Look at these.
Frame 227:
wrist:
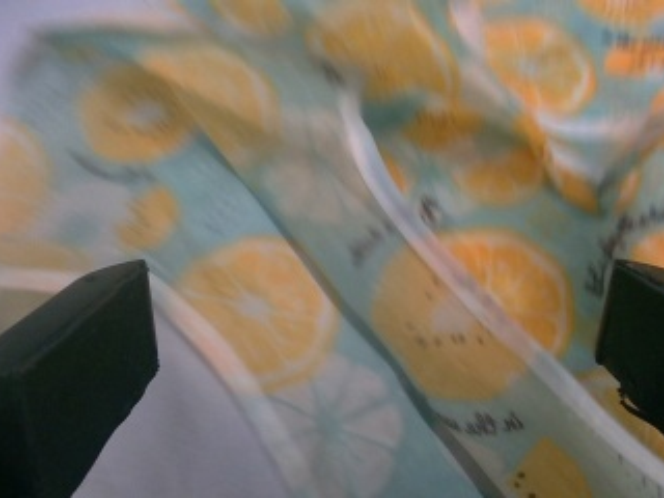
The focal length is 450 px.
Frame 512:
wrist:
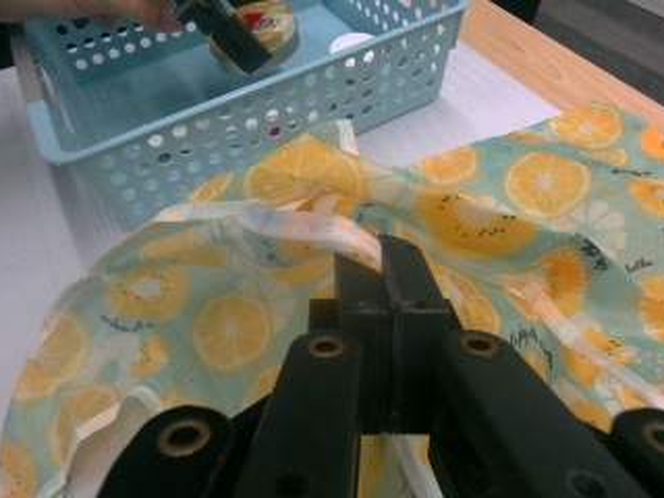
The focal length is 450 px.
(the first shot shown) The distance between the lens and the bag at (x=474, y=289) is 14.5cm.
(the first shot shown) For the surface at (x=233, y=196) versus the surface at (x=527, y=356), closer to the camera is the surface at (x=527, y=356).
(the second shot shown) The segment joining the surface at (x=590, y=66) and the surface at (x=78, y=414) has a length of 48.7cm.
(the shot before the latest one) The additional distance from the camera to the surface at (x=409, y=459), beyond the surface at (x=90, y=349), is 6.2cm.
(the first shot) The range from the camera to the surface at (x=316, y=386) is 13.9cm.
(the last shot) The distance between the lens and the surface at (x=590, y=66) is 41.8cm.
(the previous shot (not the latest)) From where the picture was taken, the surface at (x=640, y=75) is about 17.3cm away.
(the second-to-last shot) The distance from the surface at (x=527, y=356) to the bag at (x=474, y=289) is 2.6cm.
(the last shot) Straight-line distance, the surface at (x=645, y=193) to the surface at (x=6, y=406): 40.0cm.
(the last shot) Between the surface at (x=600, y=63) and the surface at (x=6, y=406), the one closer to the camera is the surface at (x=6, y=406).
